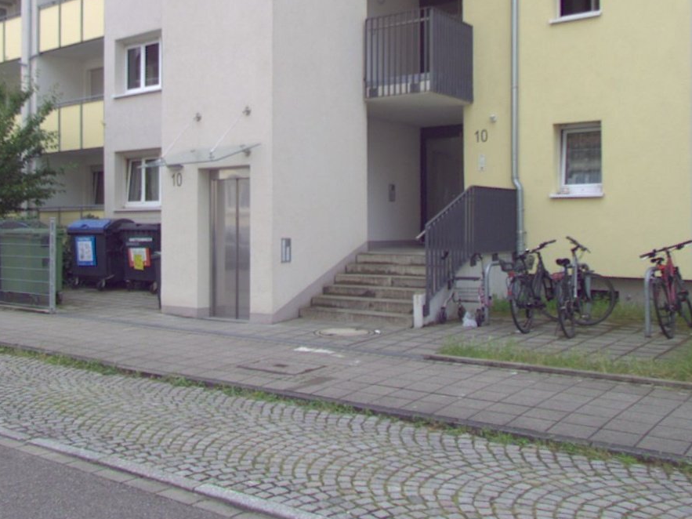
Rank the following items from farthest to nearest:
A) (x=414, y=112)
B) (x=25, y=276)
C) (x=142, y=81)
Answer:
(x=142, y=81) → (x=414, y=112) → (x=25, y=276)

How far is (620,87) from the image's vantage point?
12.3 meters

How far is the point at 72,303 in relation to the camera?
1396 cm

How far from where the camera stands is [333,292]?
12.0m

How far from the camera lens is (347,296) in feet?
38.8

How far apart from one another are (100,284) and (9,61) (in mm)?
9851

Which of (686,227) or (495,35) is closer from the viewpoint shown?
(686,227)

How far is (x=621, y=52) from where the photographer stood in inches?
484

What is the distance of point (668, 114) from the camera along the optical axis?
11961 millimetres

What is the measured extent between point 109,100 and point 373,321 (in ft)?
36.6

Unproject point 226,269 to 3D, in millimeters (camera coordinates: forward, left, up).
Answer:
(11798, 1831, -150)

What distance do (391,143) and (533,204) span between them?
3746 millimetres

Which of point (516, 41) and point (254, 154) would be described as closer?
point (254, 154)

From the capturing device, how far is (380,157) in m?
15.6

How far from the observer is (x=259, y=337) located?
1012cm

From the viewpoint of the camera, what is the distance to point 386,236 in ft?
51.9

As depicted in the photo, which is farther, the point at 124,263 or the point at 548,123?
the point at 124,263

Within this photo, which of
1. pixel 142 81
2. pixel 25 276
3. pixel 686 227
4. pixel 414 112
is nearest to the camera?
pixel 686 227

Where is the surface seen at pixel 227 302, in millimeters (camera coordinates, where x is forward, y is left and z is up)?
(11937, 1829, -640)

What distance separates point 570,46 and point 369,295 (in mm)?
5021

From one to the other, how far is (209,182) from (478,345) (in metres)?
4.95

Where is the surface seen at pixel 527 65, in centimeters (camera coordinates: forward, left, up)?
(1309, -294, 310)

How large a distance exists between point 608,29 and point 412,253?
4646 millimetres
